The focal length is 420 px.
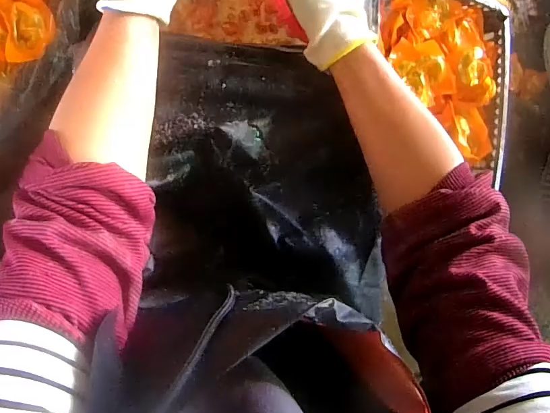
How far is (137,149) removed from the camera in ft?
0.964

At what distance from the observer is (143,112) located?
0.974 ft

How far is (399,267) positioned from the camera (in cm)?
29.1

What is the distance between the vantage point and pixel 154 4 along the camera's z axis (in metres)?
0.288

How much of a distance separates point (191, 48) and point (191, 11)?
0.332 meters

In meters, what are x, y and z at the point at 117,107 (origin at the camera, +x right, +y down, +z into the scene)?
(-0.111, -0.069, 0.274)

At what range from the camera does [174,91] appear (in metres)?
0.330

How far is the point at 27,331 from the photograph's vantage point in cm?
17.6

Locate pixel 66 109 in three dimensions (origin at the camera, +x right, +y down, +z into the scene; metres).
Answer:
(-0.145, -0.066, 0.259)

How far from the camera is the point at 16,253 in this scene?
0.202 m

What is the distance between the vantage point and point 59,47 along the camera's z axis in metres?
0.413

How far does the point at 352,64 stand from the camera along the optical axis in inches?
12.81

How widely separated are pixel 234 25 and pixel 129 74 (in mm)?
396

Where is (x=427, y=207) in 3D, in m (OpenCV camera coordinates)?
(0.108, 0.004, 0.281)
